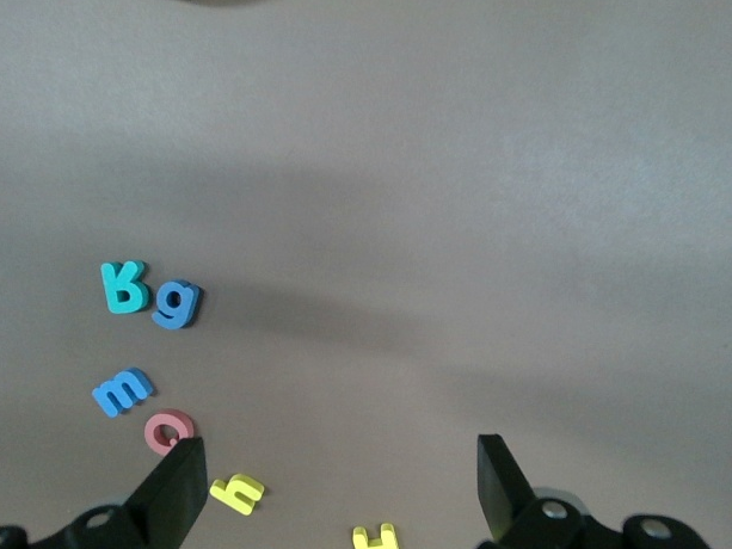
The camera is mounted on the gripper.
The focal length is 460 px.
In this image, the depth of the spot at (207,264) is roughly 30.2 centimeters.
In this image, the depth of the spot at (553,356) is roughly 29.1 centimeters.
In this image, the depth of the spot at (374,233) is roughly 28.7 centimeters.
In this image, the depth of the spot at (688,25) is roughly 24.8 centimeters.
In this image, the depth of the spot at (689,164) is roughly 26.1 centimeters.
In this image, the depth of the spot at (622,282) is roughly 27.8 centimeters.
